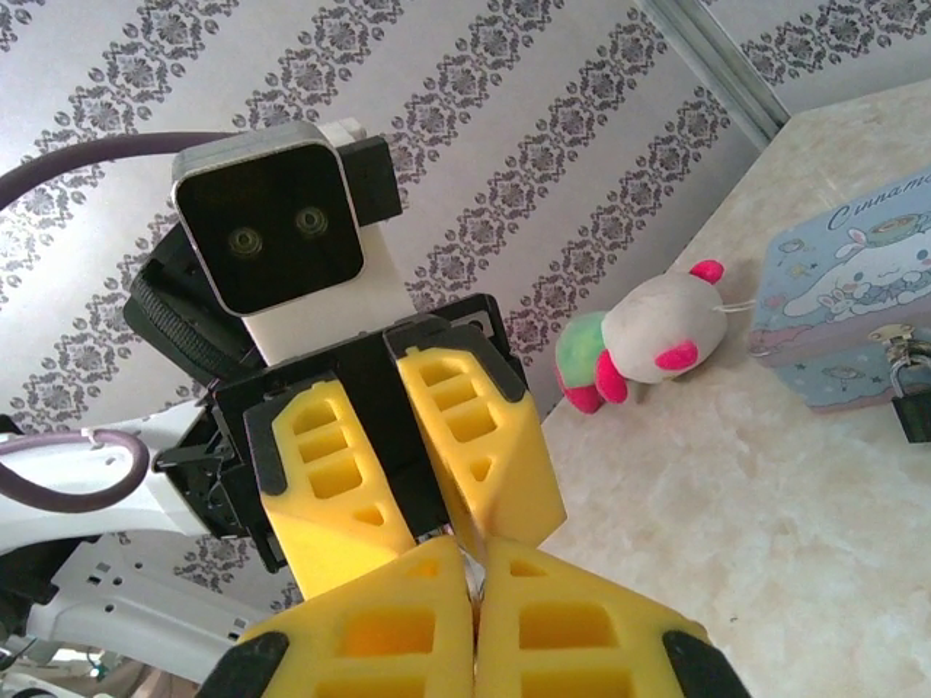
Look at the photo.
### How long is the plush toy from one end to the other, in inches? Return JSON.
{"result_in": 7.3}

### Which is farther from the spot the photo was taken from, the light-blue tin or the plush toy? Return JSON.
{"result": "plush toy"}

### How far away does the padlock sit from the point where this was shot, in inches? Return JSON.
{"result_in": 13.0}

